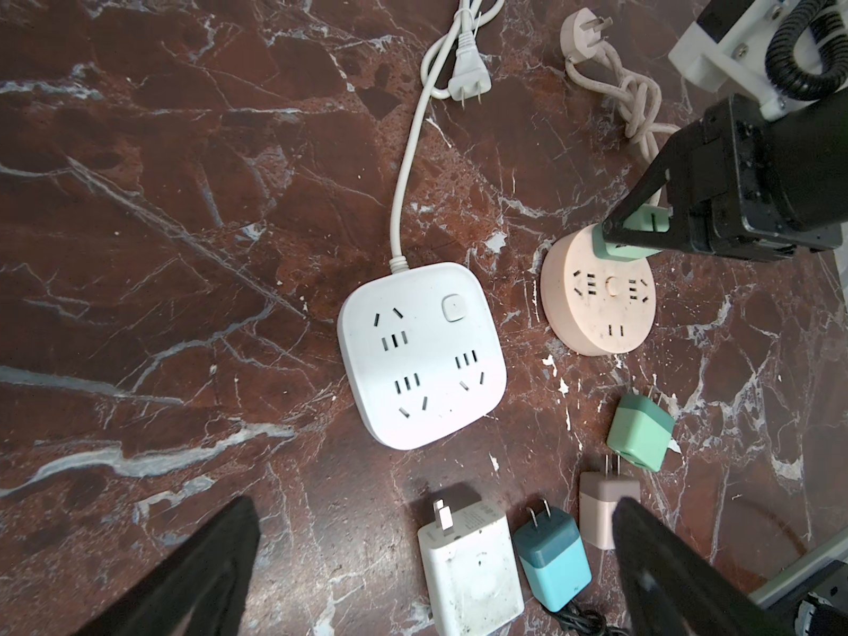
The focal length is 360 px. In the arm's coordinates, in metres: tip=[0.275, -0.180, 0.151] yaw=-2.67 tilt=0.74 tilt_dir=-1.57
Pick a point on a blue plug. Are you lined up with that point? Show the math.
Blue plug: pixel (549, 544)
Where the gripper would land if it went straight down: (348, 444)
Error right in the picture ≈ 0.132 m
Error up in the picture ≈ -0.065 m
Picture right, in the arm's axes = (cos(yaw), sin(yaw)) = (cos(-2.67), sin(-2.67)) = (-0.891, -0.454)
Picture up, in the arm's axes = (-sin(yaw), cos(yaw)) = (0.454, -0.891)
Move = error right × picture right + error up × picture up = 0.132 × (-0.891, -0.454) + (-0.065) × (0.454, -0.891) = (-0.147, -0.002) m
Goal = tip + move = (0.275, -0.180) + (-0.147, -0.002) = (0.128, -0.182) m
Length of the move = √((-0.147)² + (-0.002)²) = 0.147 m
Lined up (within 0.02 m)? 0.147 ≥ 0.02, so no
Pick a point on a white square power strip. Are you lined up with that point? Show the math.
White square power strip: pixel (418, 338)
Where the gripper would land if it went straight down: (348, 444)
Error right in the picture ≈ 0.034 m
Error up in the picture ≈ 0.061 m
Picture right, in the arm's axes = (cos(yaw), sin(yaw)) = (cos(-2.67), sin(-2.67)) = (-0.891, -0.454)
Picture up, in the arm's axes = (-sin(yaw), cos(yaw)) = (0.454, -0.891)
Move = error right × picture right + error up × picture up = 0.034 × (-0.891, -0.454) + 0.061 × (0.454, -0.891) = (-0.003, -0.070) m
Goal = tip + move = (0.275, -0.180) + (-0.003, -0.070) = (0.272, -0.250) m
Length of the move = √((-0.003)² + (-0.070)²) = 0.070 m
Lined up (within 0.02 m)? 0.070 ≥ 0.02, so no
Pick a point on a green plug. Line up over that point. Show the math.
Green plug: pixel (641, 431)
Where the gripper would land if it went straight down: (348, 444)
Error right in the picture ≈ 0.226 m
Error up in the picture ≈ -0.001 m
Picture right, in the arm's axes = (cos(yaw), sin(yaw)) = (cos(-2.67), sin(-2.67)) = (-0.891, -0.454)
Picture up, in the arm's axes = (-sin(yaw), cos(yaw)) = (0.454, -0.891)
Move = error right × picture right + error up × picture up = 0.226 × (-0.891, -0.454) + (-0.001) × (0.454, -0.891) = (-0.202, -0.102) m
Goal = tip + move = (0.275, -0.180) + (-0.202, -0.102) = (0.073, -0.282) m
Length of the move = √((-0.202)² + (-0.102)²) = 0.226 m
Lined up before the move (within 0.02 m)? 0.226 ≥ 0.02, so no
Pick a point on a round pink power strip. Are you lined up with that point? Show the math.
Round pink power strip: pixel (599, 301)
Where the gripper would land if it went straight down: (348, 444)
Error right in the picture ≈ 0.184 m
Error up in the picture ≈ 0.095 m
Picture right, in the arm's axes = (cos(yaw), sin(yaw)) = (cos(-2.67), sin(-2.67)) = (-0.891, -0.454)
Picture up, in the arm's axes = (-sin(yaw), cos(yaw)) = (0.454, -0.891)
Move = error right × picture right + error up × picture up = 0.184 × (-0.891, -0.454) + 0.095 × (0.454, -0.891) = (-0.121, -0.168) m
Goal = tip + move = (0.275, -0.180) + (-0.121, -0.168) = (0.154, -0.348) m
Length of the move = √((-0.121)² + (-0.168)²) = 0.207 m
Lined up (within 0.02 m)? 0.207 ≥ 0.02, so no
